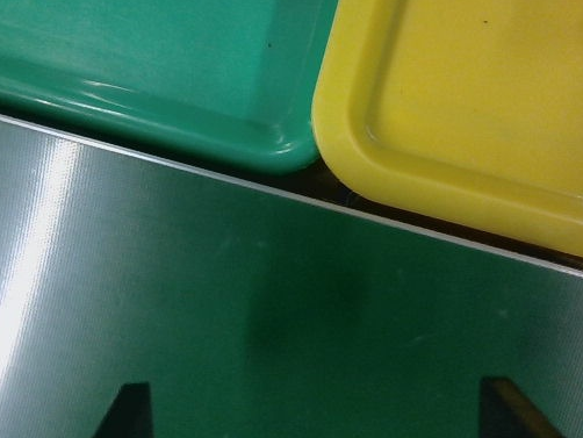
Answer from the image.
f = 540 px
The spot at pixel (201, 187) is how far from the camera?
About 6.9 inches.
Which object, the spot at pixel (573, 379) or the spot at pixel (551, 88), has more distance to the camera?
The spot at pixel (551, 88).
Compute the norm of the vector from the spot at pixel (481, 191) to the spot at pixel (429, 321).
About 2.6 inches.
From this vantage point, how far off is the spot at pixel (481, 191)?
About 8.6 inches.
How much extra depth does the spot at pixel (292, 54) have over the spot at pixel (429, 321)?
About 2.3 inches.
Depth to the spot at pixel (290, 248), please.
About 7.0 inches.
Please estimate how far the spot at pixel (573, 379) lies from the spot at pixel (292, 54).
About 6.5 inches.
